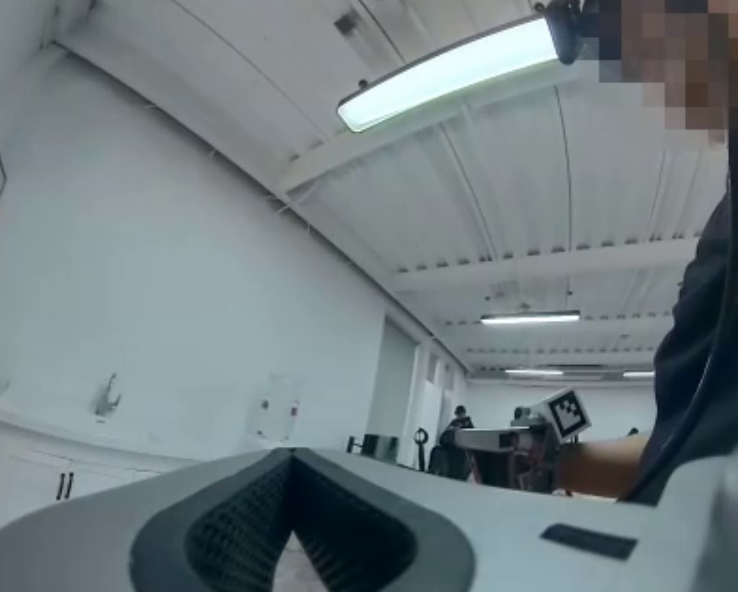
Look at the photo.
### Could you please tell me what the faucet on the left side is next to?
The faucet stands at the counter, next to the white wall.

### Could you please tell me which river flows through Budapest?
The Danube

### From where this photo was taken, how far away is pixel [400, 303] (metres)?
4.00

### Tell me how far into the scene the spot @ [64, 472] sits, measured from the camera. Measure in metres.
0.58

### What's the depth of pixel [517, 134] in this frame (metres)?
1.73

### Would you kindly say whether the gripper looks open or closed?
The gripper appears to be closed, with its dark tips meeting at a point.

### How far from the camera would you say pixel [434, 108] is (metres)?
1.49

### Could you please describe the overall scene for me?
This is a tilted, wide-angle view of a bright indoor room with white walls, a ribbed white ceiling and long ceiling lights. A person in dark clothing is close to the camera on the right, with their face pixelated, and there is a counter along the left wall. Farther back are some equipment, a panel with a black-and-white square marker, and what looks like another person.

